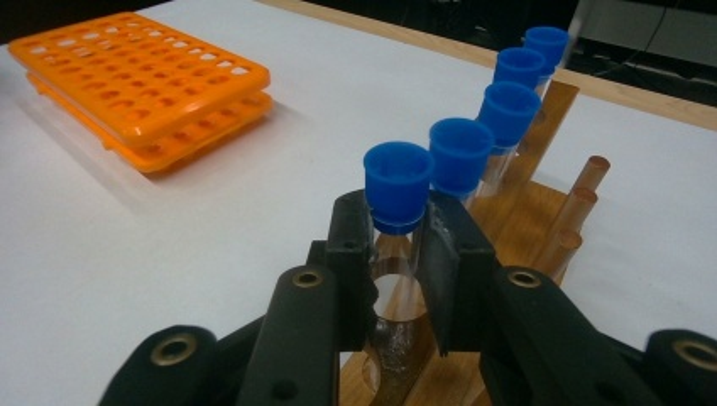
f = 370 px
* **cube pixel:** not in frame
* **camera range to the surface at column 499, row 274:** 71mm
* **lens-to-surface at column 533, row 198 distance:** 234mm
